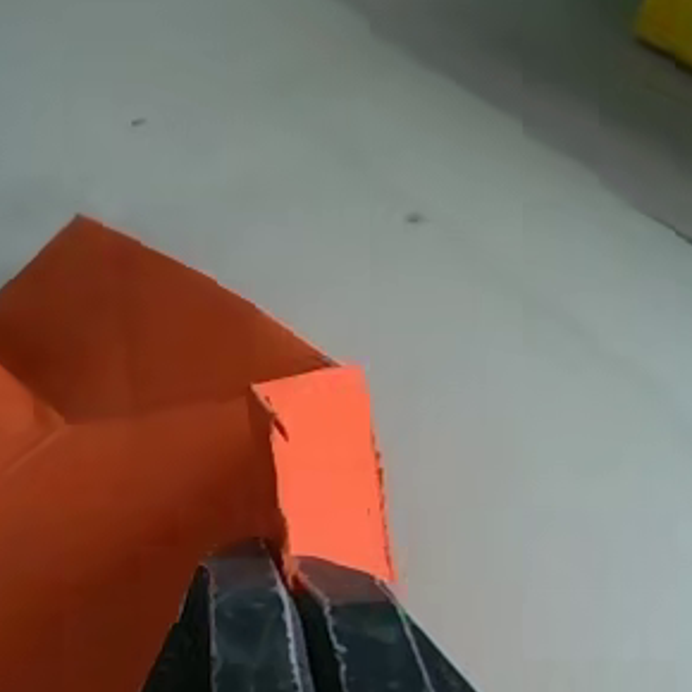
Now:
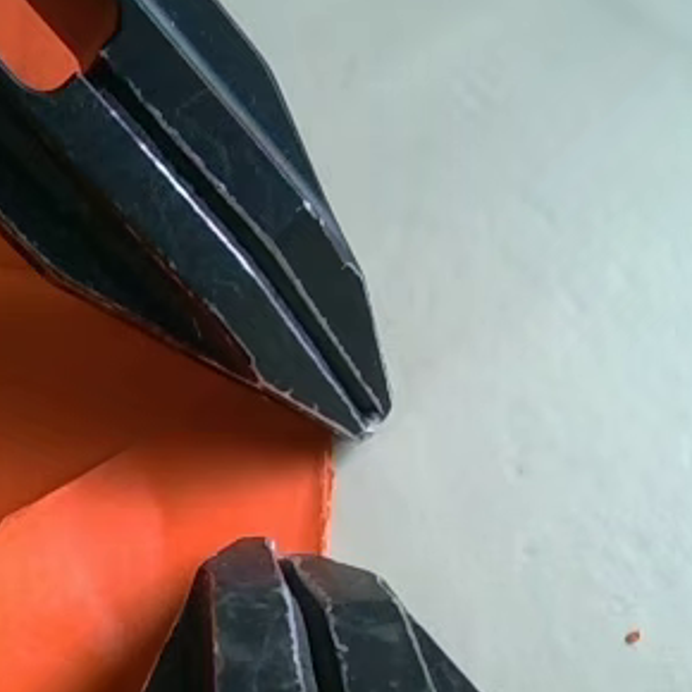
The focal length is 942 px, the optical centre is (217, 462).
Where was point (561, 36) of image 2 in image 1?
[500, 347]
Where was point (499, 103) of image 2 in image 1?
[453, 385]
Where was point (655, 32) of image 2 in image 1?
[566, 353]
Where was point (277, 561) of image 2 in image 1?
on the gripper
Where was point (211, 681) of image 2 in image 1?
on the gripper
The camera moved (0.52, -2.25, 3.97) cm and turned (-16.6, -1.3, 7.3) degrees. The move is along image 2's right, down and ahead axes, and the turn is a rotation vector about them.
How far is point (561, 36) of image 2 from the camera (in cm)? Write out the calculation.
In image 1: (500, 347)
Lens distortion: small
Without the rotation = (500, 347) rotated by (16.6, 1.3, -7.3) degrees = (513, 8)
Shift in x = 513 - 561 = -48 px
Pixels from centre = 513 - 217 = 296 px
Depth = (focal length * move right - pixels from centre * move ahead) / shift = (942 * 0.52 - 296 * 3.97) / (-48) = (489.84 - 1175.12) / (-48) = -685.28 / (-48) = 14.3 cm
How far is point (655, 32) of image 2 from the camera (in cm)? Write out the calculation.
In image 1: (566, 353)
Lens distortion: small
Without the rotation = (566, 353) rotated by (16.6, 1.3, -7.3) degrees = (586, 5)
Shift in x = 586 - 655 = -69 px
Pixels from centre = 586 - 217 = 369 px
Depth = (focal length * move right - pixels from centre * move ahead) / shift = (942 * 0.52 - 369 * 3.97) / (-69) = (489.84 - 1464.93) / (-69) = -975.09 / (-69) = 14.1 cm
